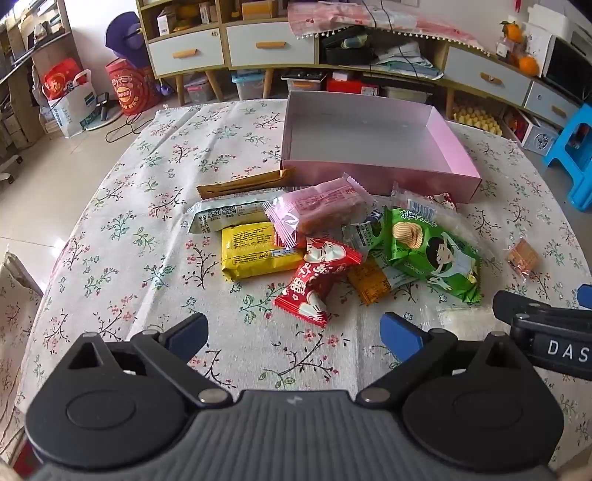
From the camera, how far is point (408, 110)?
402 millimetres

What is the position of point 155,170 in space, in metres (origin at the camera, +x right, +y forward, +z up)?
(-0.205, 0.361, 0.120)

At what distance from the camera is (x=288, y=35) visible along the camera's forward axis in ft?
2.794

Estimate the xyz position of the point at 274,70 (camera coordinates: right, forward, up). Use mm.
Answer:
(-85, 1044, 815)

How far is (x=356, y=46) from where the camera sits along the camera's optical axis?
0.840m

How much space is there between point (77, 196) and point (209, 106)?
873 mm

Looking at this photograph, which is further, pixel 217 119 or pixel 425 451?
pixel 217 119

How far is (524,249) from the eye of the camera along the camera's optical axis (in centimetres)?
24.6

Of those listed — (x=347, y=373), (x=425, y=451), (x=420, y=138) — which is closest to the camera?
(x=425, y=451)

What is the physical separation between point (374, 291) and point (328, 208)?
85 mm

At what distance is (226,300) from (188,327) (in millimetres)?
140

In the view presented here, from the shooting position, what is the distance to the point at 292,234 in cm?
23.4

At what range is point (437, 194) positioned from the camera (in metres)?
0.308

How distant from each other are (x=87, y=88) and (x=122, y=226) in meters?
1.597

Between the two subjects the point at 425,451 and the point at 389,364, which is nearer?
the point at 425,451

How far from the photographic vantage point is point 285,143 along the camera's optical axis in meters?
0.312

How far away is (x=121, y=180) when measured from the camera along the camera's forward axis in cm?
35.8

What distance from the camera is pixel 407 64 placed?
2.838 feet

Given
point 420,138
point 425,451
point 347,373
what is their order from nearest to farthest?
point 425,451, point 347,373, point 420,138

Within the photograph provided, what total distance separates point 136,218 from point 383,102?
16.43 inches

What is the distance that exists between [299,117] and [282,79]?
2.895 ft

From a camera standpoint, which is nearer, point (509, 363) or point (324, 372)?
point (509, 363)

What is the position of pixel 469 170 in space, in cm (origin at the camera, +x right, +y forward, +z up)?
(23.7, 30.5, 10.9)
